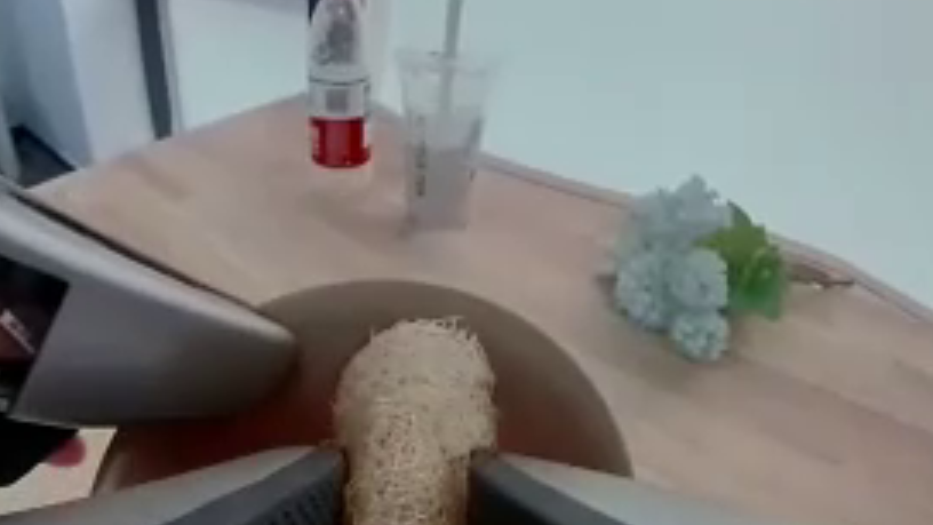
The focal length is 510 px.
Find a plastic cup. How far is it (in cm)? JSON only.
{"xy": [440, 84], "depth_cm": 40.5}
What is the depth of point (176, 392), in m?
0.100
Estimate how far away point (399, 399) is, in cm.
10.6
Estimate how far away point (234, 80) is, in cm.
140.8
